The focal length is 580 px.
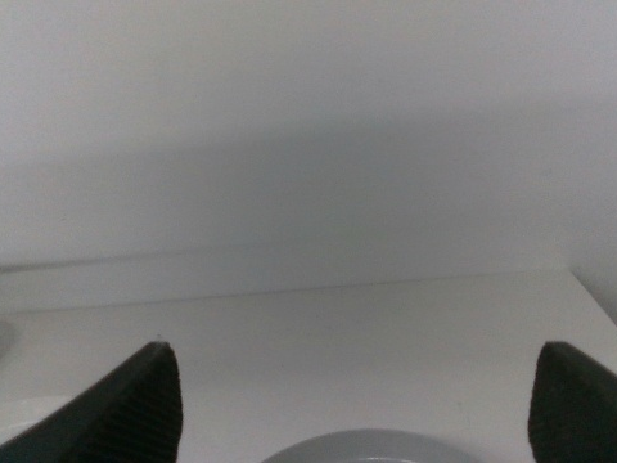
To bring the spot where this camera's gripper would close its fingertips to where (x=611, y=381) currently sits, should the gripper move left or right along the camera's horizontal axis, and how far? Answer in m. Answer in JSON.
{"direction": "right", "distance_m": 0.042}

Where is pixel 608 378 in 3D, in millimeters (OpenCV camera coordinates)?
(51, 25, 98)

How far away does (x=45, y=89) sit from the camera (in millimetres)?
611

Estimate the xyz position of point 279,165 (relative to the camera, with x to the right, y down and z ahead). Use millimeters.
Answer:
(-31, -71, 619)

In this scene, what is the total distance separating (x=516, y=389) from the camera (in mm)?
445

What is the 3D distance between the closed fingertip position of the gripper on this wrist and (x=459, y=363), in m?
0.397

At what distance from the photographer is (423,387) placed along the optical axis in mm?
460

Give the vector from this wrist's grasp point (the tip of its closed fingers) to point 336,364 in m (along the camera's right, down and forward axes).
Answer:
(0.015, 0.084, 0.392)

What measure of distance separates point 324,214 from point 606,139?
0.970 feet

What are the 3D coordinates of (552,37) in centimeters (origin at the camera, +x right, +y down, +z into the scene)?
(23.3, -18.5, 55.6)

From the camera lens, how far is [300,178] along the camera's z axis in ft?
2.042

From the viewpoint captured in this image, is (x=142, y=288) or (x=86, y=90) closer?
(x=86, y=90)

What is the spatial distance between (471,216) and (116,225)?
0.392 metres

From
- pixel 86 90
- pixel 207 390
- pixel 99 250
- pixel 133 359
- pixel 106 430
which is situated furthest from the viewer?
pixel 99 250

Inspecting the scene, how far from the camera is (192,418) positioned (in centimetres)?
45.7

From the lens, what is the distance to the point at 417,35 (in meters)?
0.565

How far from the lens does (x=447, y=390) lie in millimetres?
454

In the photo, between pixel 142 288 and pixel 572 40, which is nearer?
pixel 572 40

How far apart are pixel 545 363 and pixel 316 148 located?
513 mm

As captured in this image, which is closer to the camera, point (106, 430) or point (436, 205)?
point (106, 430)

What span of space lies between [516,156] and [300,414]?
345 millimetres

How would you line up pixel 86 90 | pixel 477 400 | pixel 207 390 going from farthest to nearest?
pixel 86 90 > pixel 207 390 > pixel 477 400

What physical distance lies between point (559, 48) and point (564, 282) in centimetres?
23.8

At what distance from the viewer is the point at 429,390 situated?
0.457 meters

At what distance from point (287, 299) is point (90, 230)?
0.235 m

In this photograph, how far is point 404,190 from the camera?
618 mm

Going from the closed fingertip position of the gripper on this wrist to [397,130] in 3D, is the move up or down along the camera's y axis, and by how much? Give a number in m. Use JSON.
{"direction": "up", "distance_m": 0.137}
